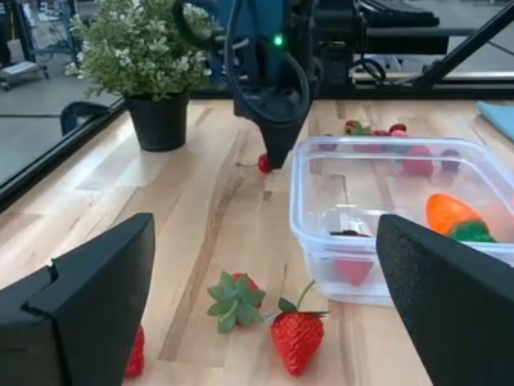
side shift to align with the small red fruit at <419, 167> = Right: 17 cm
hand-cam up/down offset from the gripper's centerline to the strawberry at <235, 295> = Down: 13 cm
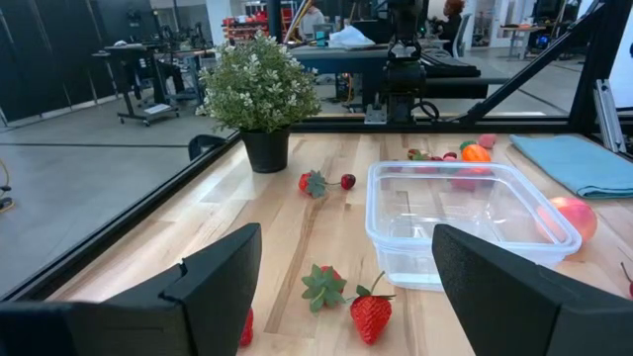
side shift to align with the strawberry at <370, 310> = Right: 3 cm
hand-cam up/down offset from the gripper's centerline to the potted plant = Up: 1 cm
